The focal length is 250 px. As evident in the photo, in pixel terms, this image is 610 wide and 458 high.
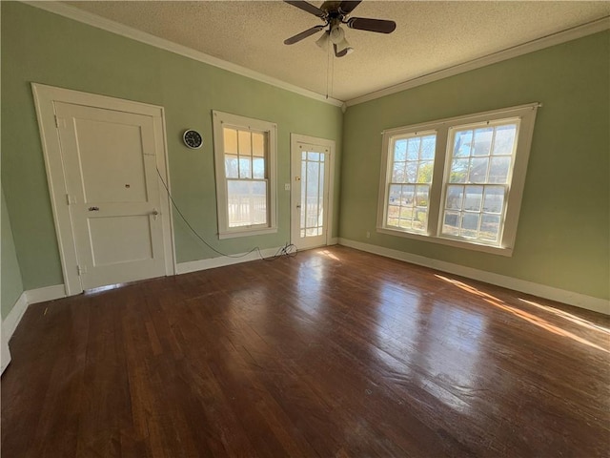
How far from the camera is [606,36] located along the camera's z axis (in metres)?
2.45

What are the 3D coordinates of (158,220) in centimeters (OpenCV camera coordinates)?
(-192, -11, 324)

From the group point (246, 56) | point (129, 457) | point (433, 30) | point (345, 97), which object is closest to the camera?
point (129, 457)

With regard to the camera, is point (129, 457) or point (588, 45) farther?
point (588, 45)

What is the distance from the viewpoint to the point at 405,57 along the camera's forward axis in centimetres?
322

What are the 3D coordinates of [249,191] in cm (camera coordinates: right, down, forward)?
(-91, -62, 404)

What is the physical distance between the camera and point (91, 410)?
4.58 feet

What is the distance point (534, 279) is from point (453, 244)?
98 cm

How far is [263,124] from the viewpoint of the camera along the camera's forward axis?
397 centimetres

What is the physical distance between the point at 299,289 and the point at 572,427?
233cm

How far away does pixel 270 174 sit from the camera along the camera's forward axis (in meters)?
4.16

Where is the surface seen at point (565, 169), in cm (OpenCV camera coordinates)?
(292, -67, 276)

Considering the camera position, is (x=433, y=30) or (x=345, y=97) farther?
(x=345, y=97)

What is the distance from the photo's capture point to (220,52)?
10.5ft

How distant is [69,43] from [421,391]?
14.4ft

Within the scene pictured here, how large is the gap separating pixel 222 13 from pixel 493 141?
354cm

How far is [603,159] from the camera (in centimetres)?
255

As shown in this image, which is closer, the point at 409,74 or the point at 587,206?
the point at 587,206

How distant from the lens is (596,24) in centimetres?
246

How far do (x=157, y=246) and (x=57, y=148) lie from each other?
4.68 ft

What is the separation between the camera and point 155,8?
2406 millimetres

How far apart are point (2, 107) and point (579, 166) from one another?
5.83 metres

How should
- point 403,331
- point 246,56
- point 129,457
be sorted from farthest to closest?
point 246,56, point 403,331, point 129,457
